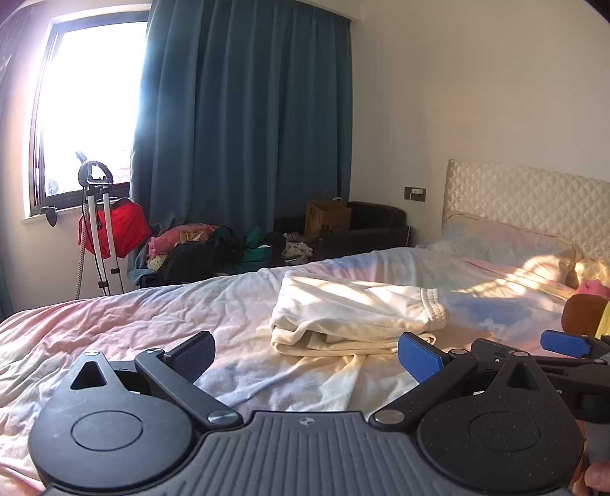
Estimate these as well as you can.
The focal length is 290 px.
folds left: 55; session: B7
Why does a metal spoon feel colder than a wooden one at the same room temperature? Metal conducts heat away from your hand faster than wood does.
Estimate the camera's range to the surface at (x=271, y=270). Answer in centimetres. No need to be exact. 93 cm.
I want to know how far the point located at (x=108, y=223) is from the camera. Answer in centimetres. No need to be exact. 117 cm.
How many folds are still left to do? 55 folds
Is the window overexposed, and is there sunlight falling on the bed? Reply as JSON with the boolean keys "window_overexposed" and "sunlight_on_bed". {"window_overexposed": true, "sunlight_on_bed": true}
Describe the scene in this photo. A bedroom is seen from over a bed with pastel-coloured bedding, with a folded garment lying in the middle. Behind the bed are a tall window with curtains, a heap of clothes and a dark seat with a cardboard box on it. Dark gripper parts fill the bottom edge of the view.
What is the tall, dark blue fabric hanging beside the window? A curtain
